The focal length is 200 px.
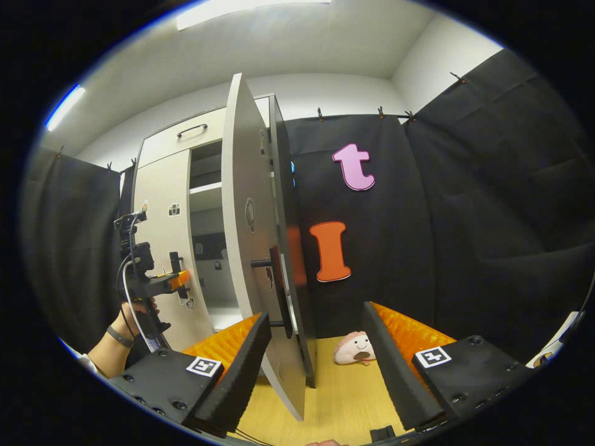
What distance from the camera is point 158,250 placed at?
19.78 inches

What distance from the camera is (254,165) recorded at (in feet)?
1.097

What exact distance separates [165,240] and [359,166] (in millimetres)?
948

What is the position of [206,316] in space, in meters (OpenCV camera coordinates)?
(-0.276, 0.310, 0.482)

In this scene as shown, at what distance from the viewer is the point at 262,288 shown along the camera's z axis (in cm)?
26.8

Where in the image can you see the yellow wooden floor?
[334,396]

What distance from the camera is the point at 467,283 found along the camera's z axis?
0.621 m

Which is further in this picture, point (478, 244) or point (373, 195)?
point (373, 195)

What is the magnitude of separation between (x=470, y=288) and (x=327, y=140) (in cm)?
114.4

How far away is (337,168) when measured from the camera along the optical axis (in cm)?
98.5

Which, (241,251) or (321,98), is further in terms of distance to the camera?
(321,98)

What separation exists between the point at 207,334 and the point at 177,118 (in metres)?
2.055

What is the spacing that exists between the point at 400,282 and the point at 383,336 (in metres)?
0.955

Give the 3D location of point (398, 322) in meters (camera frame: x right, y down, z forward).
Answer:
(0.064, 0.072, 0.100)

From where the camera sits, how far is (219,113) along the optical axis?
53.8 cm

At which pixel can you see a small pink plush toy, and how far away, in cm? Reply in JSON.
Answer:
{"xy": [354, 349], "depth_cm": 63.5}

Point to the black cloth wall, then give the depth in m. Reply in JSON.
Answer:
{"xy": [471, 229], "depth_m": 0.628}

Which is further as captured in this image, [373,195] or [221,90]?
[221,90]

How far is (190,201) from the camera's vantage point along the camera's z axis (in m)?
0.594

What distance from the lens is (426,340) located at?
0.237ft
